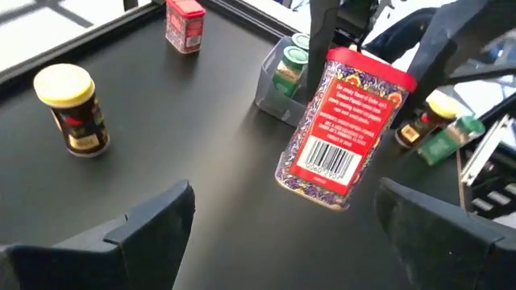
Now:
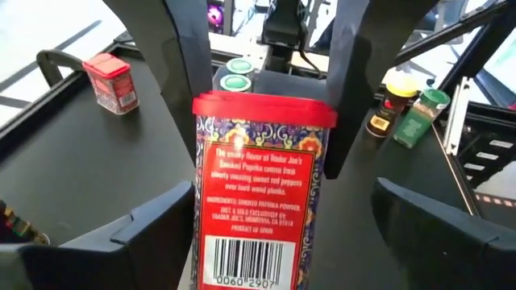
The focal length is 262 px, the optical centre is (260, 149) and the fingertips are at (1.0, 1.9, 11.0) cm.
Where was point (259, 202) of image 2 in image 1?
[350, 124]
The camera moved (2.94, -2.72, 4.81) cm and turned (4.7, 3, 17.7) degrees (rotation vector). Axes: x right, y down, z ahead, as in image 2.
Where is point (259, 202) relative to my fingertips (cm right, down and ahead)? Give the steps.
Same point in image 1: (350, 124)
Lens distortion: small
With the camera's turn undone = (350, 124) rotated by (-4.7, -3, -17.7) degrees = (326, 122)
Disparity in y = 122 - 202 = -80 px
Pixels from centre = 122 - 149 = -27 px
Depth = (focal length × move down - pixels from centre × move ahead) / disparity = (262 × (-2.72) - (-27) × 4.81) / (-80) = (-712.64 - (-129.87)) / (-80) = -582.77 / (-80) = 7.3 cm
Right of the camera = (x - centre x) × depth / focal length = (259 - 260) × 7.3 / 262 = 0.0 cm
Down from the camera = (y - centre y) × depth / focal length = (202 - 149) × 7.3 / 262 = 1.5 cm
From the fingertips = (right, down, depth) - fingertips = (0.0, 1.5, 7.3) - (1.0, 1.9, 11.0) = (-1.0, -0.4, -3.7) cm
Is that point where the fingertips would close? maybe
